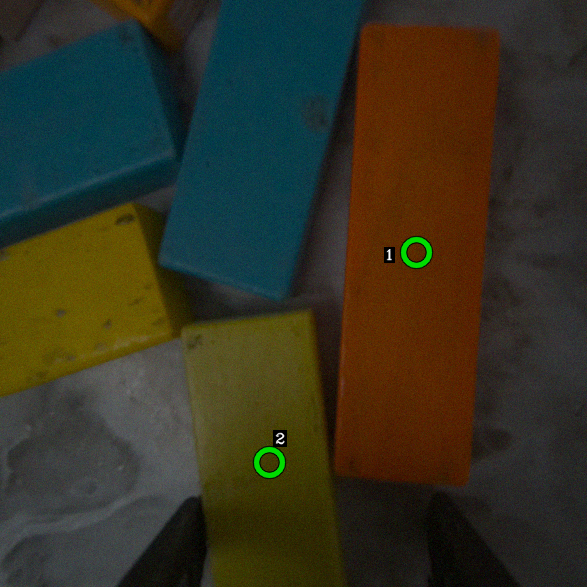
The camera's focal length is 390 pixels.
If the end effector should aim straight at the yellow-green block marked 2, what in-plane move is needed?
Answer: left by 1.1 centimetres; up by 1.8 centimetres
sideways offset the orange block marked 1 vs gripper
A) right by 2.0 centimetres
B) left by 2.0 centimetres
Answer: A)
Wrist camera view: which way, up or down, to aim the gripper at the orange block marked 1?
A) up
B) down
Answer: A)
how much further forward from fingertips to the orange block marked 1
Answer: 1.5 centimetres
